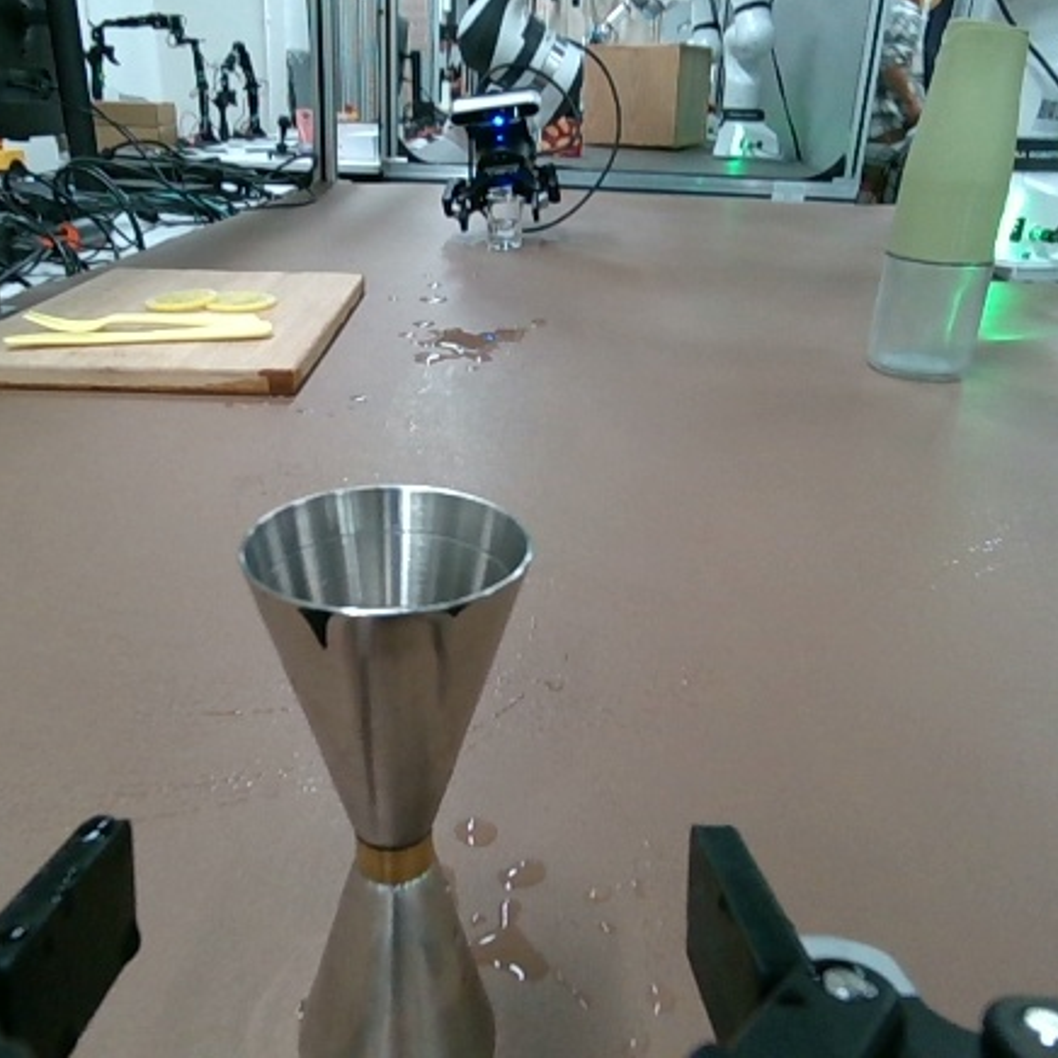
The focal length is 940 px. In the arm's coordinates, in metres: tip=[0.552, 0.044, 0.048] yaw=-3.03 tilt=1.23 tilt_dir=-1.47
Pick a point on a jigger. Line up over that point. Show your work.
Jigger: at (387, 768)
Going straight down, the gripper lands at: (415, 841)
Gap right in the picture ≈ -0.004 m
Gap up in the picture ≈ -0.003 m
Picture right, in the arm's axes = (cos(yaw), sin(yaw)) = (cos(-3.03), sin(-3.03)) = (-0.994, -0.111)
Picture up, in the arm's axes = (-sin(yaw), cos(yaw)) = (0.111, -0.994)
Move = gap right × picture right + gap up × picture up = -0.004 × (-0.994, -0.111) + (-0.003) × (0.111, -0.994) = (0.004, 0.003) m
Target = tip + move = (0.552, 0.044) + (0.004, 0.003) = (0.556, 0.047) m
Length of the move = √(0.004² + 0.003²) = 0.005 m
Lined up before the move (within 0.02 m)? 0.005 < 0.02, so yes
